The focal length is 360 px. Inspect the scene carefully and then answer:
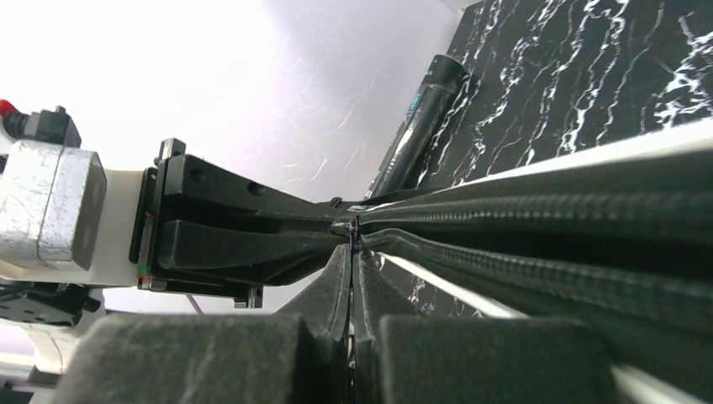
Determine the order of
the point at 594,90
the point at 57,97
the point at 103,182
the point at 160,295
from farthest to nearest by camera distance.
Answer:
the point at 160,295 > the point at 57,97 > the point at 594,90 > the point at 103,182

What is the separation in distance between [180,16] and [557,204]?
77.4 centimetres

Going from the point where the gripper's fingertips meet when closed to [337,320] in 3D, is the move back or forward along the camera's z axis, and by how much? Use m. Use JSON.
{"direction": "back", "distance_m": 0.074}

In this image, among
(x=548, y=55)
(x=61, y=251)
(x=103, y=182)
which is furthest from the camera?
(x=548, y=55)

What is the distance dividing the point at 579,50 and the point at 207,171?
1.786 ft

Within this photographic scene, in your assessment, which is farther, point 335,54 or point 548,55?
point 335,54

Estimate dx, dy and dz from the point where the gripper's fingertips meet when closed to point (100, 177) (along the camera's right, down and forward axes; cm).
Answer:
(-10.8, -3.2, 0.5)

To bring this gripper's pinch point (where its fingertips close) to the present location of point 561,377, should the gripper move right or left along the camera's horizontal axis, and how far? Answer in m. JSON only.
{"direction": "right", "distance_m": 0.019}

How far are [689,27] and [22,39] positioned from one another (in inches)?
36.47

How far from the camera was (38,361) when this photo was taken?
384mm

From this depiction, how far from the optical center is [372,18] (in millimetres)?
794

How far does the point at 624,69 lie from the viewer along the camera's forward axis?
441mm

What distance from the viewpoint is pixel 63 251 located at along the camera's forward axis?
131 mm

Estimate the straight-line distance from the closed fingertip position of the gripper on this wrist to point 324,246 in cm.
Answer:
6.6

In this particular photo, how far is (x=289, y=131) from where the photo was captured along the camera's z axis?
775 mm

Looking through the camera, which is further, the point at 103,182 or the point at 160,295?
the point at 160,295

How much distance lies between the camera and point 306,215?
0.21 metres

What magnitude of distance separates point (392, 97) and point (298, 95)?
224mm

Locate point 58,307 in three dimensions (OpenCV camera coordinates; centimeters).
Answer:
(-20.0, 6.8, 24.1)

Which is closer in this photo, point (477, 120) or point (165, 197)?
point (165, 197)

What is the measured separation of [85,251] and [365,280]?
0.12 meters

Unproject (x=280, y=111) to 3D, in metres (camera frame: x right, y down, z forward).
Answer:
(-0.160, -0.197, 0.760)

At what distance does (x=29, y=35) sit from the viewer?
58.4 cm

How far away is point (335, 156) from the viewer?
0.83m

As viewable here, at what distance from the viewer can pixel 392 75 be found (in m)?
0.84

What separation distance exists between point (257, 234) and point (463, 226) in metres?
0.13

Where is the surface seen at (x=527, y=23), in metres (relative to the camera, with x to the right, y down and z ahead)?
(0.295, -0.314, 0.622)
